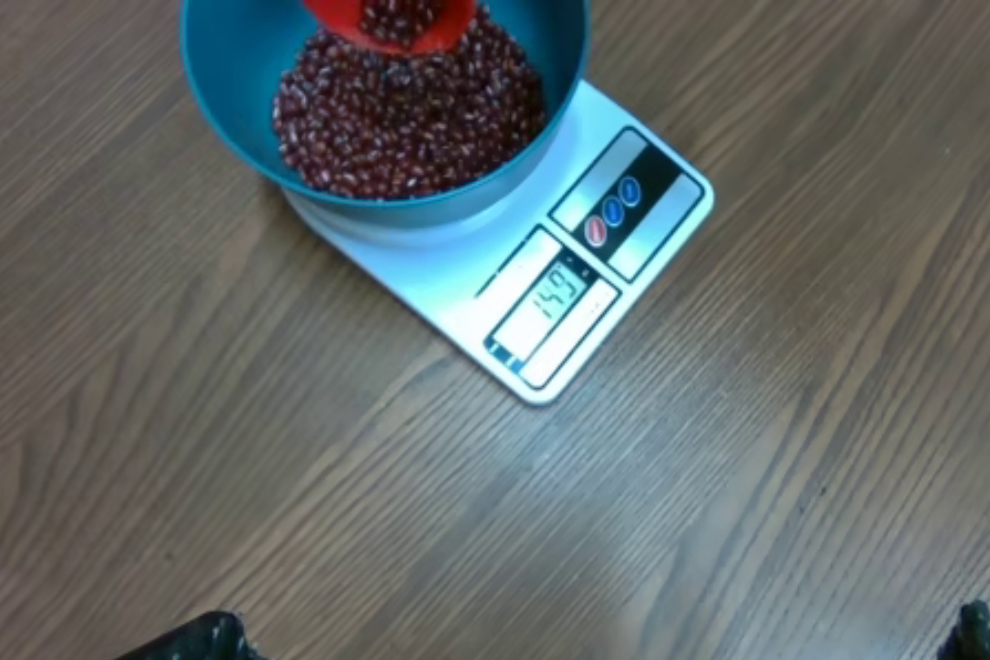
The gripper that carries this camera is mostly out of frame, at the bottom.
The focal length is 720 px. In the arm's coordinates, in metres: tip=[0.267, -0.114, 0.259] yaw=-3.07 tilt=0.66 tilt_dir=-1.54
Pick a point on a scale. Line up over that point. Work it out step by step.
Scale: at (523, 277)
Where the gripper would land: (579, 577)
Offset right in the image ≈ -0.031 m
Offset up in the image ≈ 0.148 m
Image right, in the arm's axes = (cos(yaw), sin(yaw)) = (cos(-3.07), sin(-3.07)) = (-0.997, -0.072)
Image up, in the arm's axes = (-sin(yaw), cos(yaw)) = (0.072, -0.997)
Move = offset right * image right + offset up * image up = -0.031 * (-0.997, -0.072) + 0.148 * (0.072, -0.997) = (0.042, -0.145) m
New position = tip + move = (0.267, -0.114) + (0.042, -0.145) = (0.309, -0.259) m
Distance to move = sqrt(0.042^2 + (-0.145)^2) = 0.151 m
Already lined up (within 0.02 m)? 0.151 >= 0.02, so no
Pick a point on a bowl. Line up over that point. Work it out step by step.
Bowl: at (242, 34)
Where the gripper would land: (579, 577)
Offset right in the image ≈ -0.155 m
Offset up in the image ≈ 0.237 m
Image right, in the arm's axes = (cos(yaw), sin(yaw)) = (cos(-3.07), sin(-3.07)) = (-0.997, -0.072)
Image up, in the arm's axes = (-sin(yaw), cos(yaw)) = (0.072, -0.997)
Move = offset right * image right + offset up * image up = -0.155 * (-0.997, -0.072) + 0.237 * (0.072, -0.997) = (0.172, -0.225) m
New position = tip + move = (0.267, -0.114) + (0.172, -0.225) = (0.439, -0.339) m
Distance to move = sqrt(0.172^2 + (-0.225)^2) = 0.283 m
Already lined up (within 0.02 m)? 0.283 >= 0.02, so no
